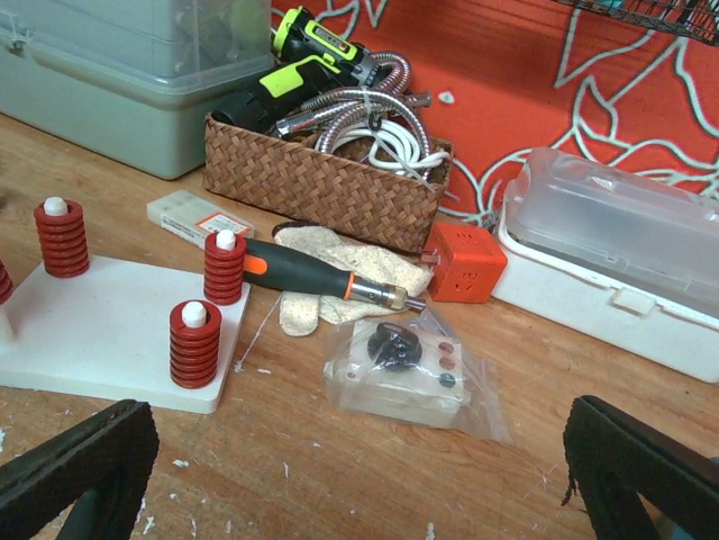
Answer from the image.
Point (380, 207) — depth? 0.447 m
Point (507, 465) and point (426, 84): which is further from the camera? Point (426, 84)
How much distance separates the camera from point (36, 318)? 0.294 m
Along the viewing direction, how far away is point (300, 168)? 0.446 m
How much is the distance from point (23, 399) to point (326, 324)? 0.212 m
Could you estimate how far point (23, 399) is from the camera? 0.264 m
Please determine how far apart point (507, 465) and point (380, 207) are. 0.259 m
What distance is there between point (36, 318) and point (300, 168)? 0.260 m
